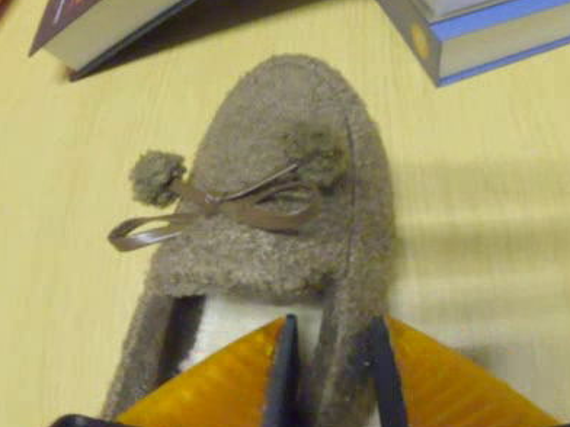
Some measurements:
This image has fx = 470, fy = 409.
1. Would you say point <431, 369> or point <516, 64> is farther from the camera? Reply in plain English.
I think point <516, 64>.
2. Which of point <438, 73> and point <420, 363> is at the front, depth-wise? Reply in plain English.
Point <420, 363> is closer.
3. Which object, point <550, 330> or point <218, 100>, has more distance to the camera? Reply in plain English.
My answer is point <218, 100>.
